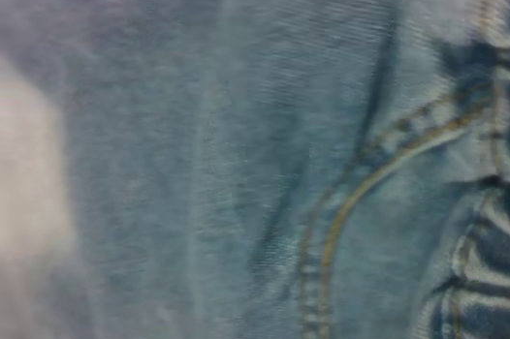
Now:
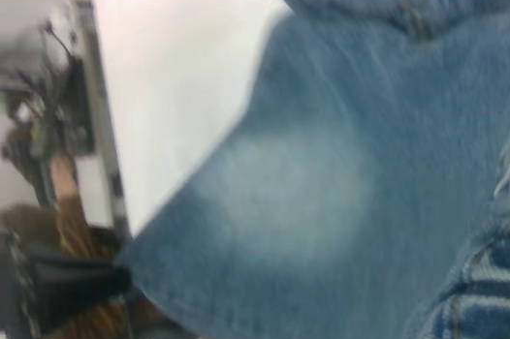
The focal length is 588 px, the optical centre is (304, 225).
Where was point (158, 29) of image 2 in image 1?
out of view
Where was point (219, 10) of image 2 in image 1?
out of view
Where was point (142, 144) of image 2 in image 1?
out of view
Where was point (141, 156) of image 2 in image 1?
out of view
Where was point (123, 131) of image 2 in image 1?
out of view
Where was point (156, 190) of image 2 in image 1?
out of view
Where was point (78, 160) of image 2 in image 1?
out of view
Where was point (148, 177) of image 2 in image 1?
out of view
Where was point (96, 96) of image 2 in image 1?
out of view
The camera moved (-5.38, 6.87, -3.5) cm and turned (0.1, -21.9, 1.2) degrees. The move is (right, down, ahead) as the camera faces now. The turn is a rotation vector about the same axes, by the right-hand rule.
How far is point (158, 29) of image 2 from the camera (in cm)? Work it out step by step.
In image 1: out of view, so can't triangulate
Depth ≈ 61.3 cm
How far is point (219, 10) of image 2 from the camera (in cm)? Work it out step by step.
In image 1: out of view, so can't triangulate
Depth ≈ 48.3 cm
